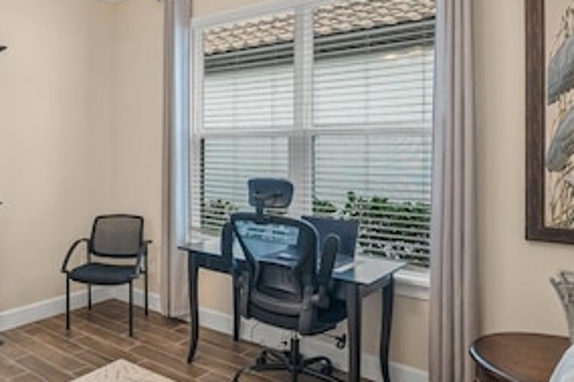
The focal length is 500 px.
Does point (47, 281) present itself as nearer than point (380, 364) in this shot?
No

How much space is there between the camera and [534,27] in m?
2.90

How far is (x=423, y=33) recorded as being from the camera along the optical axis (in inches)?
128

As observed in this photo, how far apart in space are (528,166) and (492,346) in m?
0.94

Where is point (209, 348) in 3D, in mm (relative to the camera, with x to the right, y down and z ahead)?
(-593, 1120, 3598)

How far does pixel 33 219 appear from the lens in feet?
12.2

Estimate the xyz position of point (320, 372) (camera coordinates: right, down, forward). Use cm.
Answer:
(14, 110, 328)

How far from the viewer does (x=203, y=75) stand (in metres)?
3.99

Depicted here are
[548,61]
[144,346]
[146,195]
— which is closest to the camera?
[548,61]

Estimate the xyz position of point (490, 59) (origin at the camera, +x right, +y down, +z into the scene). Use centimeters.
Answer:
(100, -71, 301)

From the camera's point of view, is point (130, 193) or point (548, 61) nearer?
point (548, 61)

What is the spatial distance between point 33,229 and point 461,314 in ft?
9.87

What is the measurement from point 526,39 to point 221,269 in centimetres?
204

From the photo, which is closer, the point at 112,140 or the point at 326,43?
the point at 326,43

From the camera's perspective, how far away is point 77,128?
4049 millimetres

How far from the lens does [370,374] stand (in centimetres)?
343

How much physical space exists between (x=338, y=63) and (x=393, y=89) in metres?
0.40

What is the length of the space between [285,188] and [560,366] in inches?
60.3

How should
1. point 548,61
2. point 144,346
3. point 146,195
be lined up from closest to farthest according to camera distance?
point 548,61 < point 144,346 < point 146,195

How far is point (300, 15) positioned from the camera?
3.56 metres

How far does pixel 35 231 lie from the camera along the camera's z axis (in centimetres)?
373

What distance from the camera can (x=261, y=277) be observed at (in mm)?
2914

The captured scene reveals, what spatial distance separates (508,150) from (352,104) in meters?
0.91
